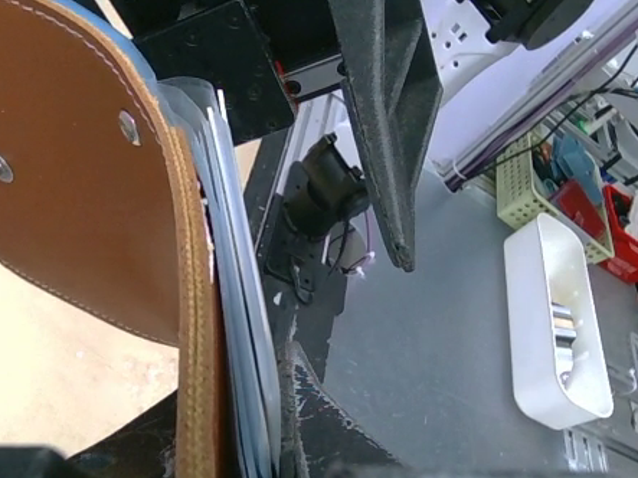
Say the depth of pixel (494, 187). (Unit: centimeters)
104.3 cm

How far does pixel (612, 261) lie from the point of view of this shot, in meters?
3.005 m

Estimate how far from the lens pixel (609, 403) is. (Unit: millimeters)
743 mm

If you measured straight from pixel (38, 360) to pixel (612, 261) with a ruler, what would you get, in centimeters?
310.2 cm

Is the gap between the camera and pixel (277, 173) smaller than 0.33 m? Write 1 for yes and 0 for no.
0

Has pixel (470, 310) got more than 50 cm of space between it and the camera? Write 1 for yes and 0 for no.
1

